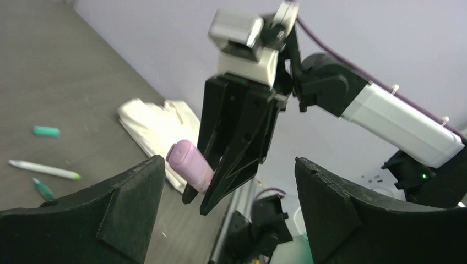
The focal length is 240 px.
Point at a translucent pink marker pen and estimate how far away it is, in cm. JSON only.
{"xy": [187, 161], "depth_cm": 16.7}
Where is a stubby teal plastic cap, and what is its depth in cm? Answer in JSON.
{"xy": [43, 131], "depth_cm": 36.2}
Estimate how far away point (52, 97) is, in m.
0.423
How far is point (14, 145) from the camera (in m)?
0.328
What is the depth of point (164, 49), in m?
0.688
